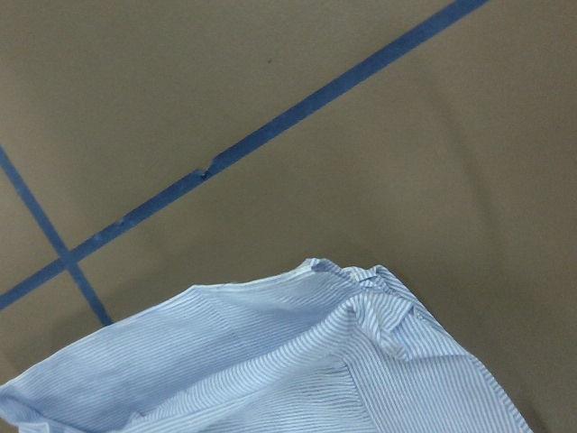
[request] please estimate depth for the surface at (331, 274)
Give it in m. Roughly is fine. Digits only.
[reply] 0.25
[request] depth check: the surface at (173, 207) beyond the surface at (427, 97)? (yes/no)
[reply] Yes.
[request] Which of the two, the surface at (300, 253) or the surface at (185, 318), is further from the camera?
[reply] surface at (300, 253)
